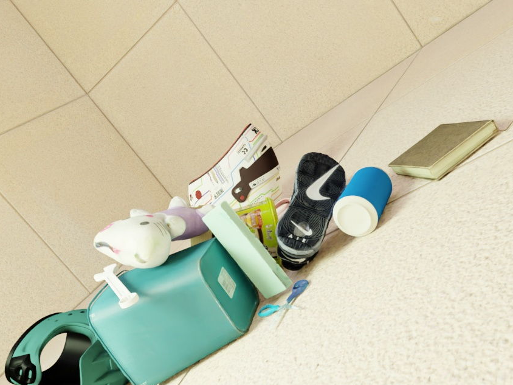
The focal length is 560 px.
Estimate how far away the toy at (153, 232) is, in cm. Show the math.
Edges: (118, 263), (211, 205)
Real size across the view: about 19.5 cm
Size in pixels = sqrt((211 - 118)^2 + (263 - 205)^2) = 110 px
Distance from the camera = focal length * real size / size in pixels = 560 * 19.5 / 110 = 99.3 cm
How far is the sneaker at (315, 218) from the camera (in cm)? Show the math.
Edges: (327, 155), (288, 269)
Real size across the view: about 23.1 cm
Size in pixels = sqrt((327 - 288)^2 + (269 - 155)^2) = 120 px
Distance from the camera = focal length * real size / size in pixels = 560 * 23.1 / 120 = 107.8 cm
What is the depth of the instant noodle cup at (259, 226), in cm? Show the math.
Edges: (236, 209), (279, 263)
Real size across the view: about 14.1 cm
Size in pixels = sqrt((279 - 236)^2 + (263 - 209)^2) = 69 px
Distance from the camera = focal length * real size / size in pixels = 560 * 14.1 / 69 = 114.4 cm
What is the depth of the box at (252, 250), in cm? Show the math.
Edges: (212, 208), (280, 292)
Real size across the view: about 19.2 cm
Size in pixels = sqrt((280 - 212)^2 + (292 - 208)^2) = 108 px
Distance from the camera = focal length * real size / size in pixels = 560 * 19.2 / 108 = 99.6 cm
